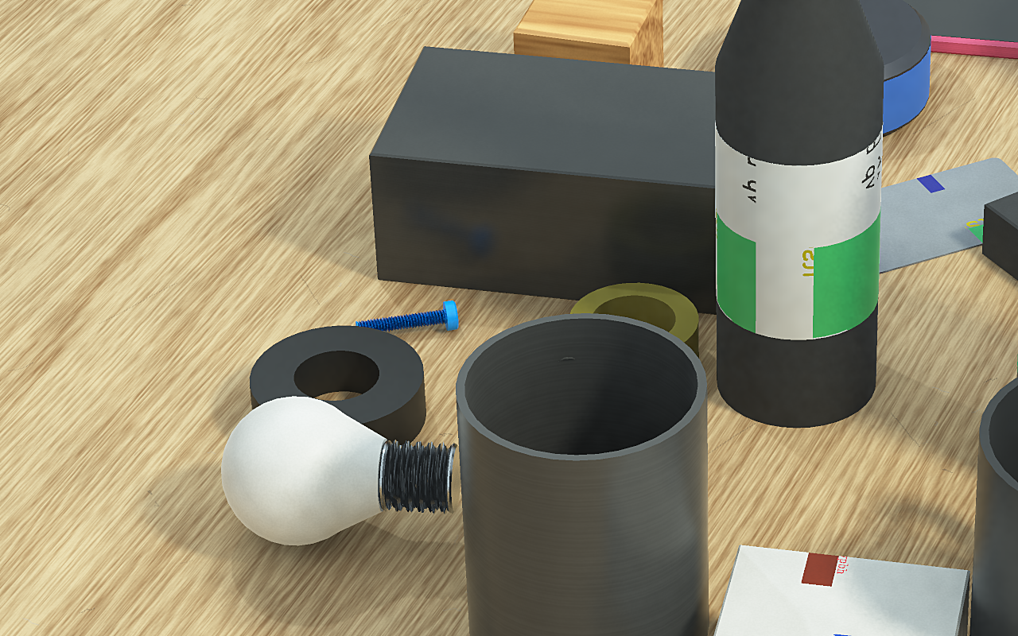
**Find the distance between the mug at pixel [584, 510] and the camera. I need it in meters. Digits only.**
1.16

**Find the distance between point [592, 295] and the camera. I need it in meters. Digits only.**
1.37

**Find the distance between the bulb at pixel [327, 472] and the camera. I need it in meters. Digits only.**
1.25

**Find the distance between the card at pixel [939, 212] and the camera. I need it in meters. Digits only.**
1.44

**Find the distance between the bolt at pixel [417, 319] and the camera. I need it in meters. Digits only.**
1.38

**Find the distance between point [564, 406] and the camera. I need it in meters. Digits only.**
1.23

**Find the distance between point [1005, 415] and the camera. I need it in meters. Digits only.**
1.16

**Say the depth of point [530, 307]. I need it in meters. Digits only.**
1.40

